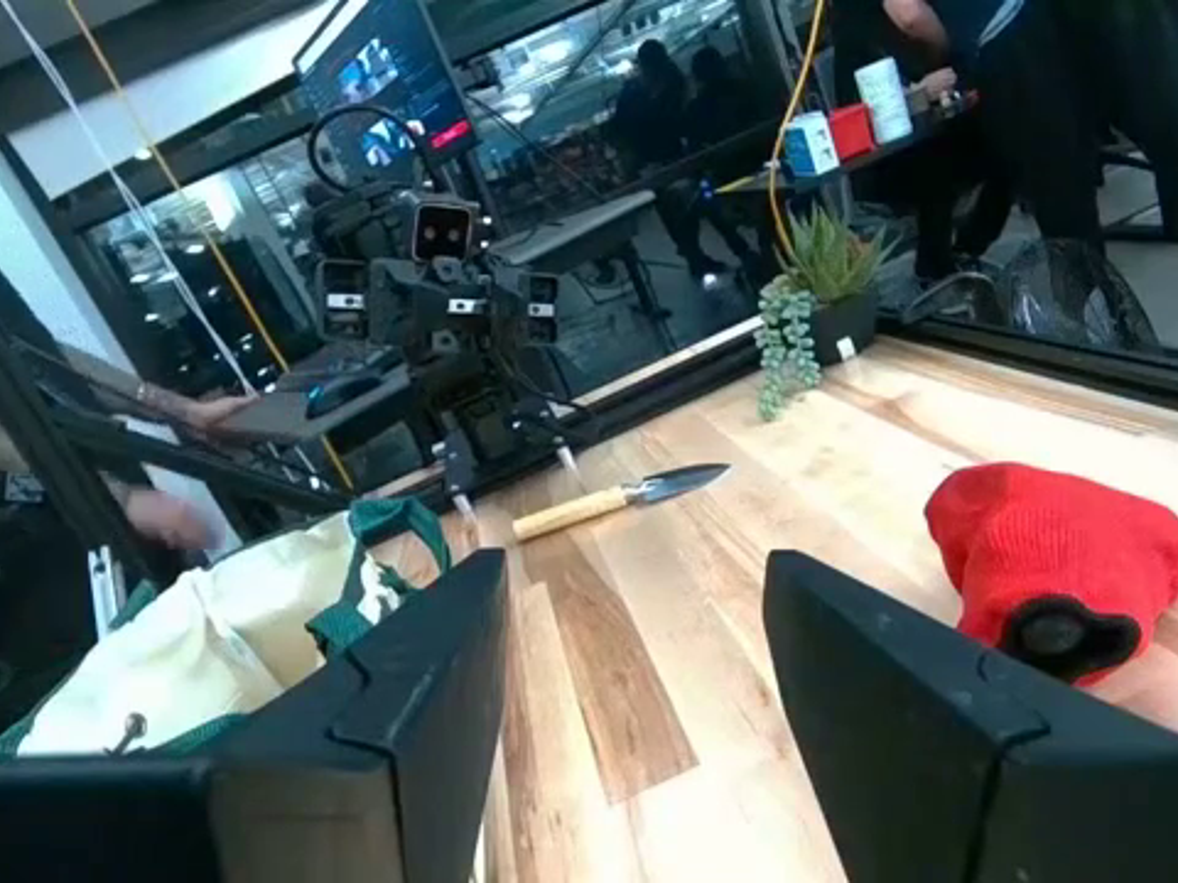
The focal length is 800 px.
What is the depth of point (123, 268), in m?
3.532
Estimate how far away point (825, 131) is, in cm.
223.2
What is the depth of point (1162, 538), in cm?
30.5
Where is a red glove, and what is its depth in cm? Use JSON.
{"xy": [1068, 555], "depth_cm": 28.1}
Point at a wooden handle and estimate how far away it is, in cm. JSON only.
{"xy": [604, 501], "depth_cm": 61.4}
